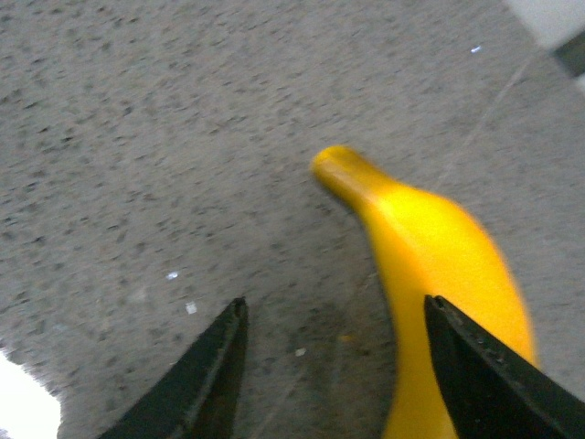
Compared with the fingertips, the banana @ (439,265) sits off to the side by 37 millimeters to the right.
